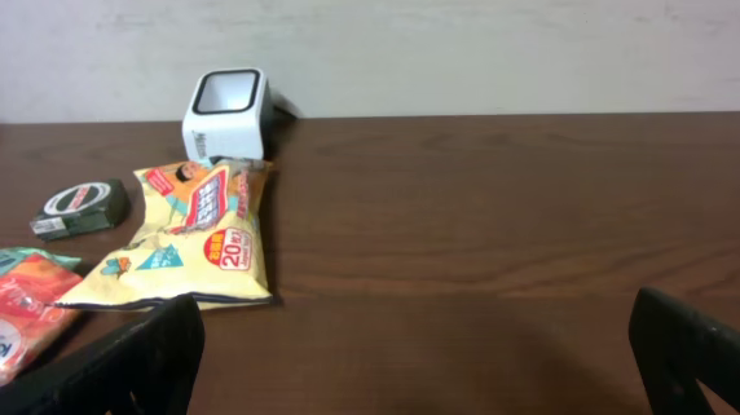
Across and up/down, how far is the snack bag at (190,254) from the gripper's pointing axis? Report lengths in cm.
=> left 15.8 centimetres, then down 10.1 centimetres
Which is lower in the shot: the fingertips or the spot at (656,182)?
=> the fingertips
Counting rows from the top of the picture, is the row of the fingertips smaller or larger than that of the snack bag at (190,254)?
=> larger
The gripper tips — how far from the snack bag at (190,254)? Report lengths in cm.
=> about 25.8 centimetres
